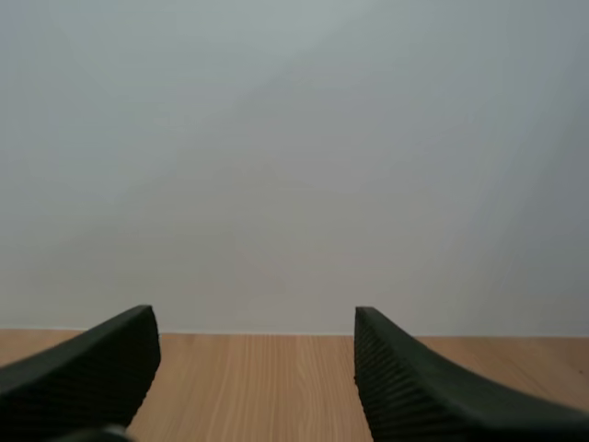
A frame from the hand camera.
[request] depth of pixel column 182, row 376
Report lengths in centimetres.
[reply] Roughly 39.4 centimetres.
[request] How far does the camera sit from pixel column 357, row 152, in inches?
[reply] Maybe 15.4 inches.
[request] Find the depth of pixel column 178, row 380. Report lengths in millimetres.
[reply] 386 millimetres.
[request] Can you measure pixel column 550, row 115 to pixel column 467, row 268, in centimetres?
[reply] About 19.2 centimetres, straight-line.
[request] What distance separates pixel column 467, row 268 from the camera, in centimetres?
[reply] Maybe 43.0 centimetres.
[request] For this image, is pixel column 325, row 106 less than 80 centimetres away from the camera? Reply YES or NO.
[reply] YES
